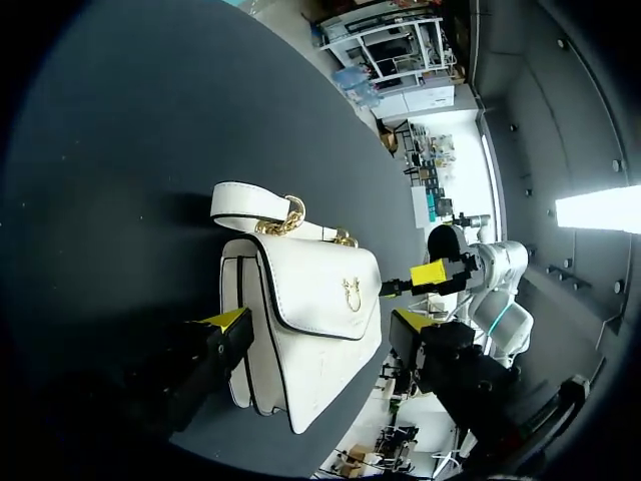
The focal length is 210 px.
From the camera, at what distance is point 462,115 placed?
3.63 m

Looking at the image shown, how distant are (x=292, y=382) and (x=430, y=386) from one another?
0.264ft

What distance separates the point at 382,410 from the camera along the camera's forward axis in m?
3.35

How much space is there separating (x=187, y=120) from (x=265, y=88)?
11.4 cm

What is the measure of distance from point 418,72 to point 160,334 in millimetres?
4410

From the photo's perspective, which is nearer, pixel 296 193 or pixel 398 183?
pixel 296 193

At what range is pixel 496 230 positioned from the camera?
12.895 feet

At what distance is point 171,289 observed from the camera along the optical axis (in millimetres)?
104

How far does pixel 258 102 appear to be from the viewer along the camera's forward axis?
17.7cm

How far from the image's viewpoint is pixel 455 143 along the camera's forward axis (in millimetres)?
4203

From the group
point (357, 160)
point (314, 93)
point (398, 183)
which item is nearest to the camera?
point (314, 93)

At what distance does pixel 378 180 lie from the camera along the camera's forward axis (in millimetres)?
545

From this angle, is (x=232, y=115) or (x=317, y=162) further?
(x=317, y=162)

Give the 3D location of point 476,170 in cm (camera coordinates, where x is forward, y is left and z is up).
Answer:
(403.1, -387.4, 168.2)

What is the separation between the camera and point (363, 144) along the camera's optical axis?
18.23 inches

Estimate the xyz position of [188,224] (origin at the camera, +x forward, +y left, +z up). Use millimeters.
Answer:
(119, 85, 9)

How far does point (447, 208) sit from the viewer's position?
4.33 metres

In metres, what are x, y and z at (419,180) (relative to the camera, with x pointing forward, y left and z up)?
(4.548, -2.356, 1.375)

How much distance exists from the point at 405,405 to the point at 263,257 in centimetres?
644.5

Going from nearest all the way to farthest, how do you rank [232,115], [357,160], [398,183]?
1. [232,115]
2. [357,160]
3. [398,183]

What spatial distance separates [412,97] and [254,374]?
15.590 ft

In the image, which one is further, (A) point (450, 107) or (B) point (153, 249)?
(A) point (450, 107)

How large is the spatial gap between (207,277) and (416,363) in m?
0.13
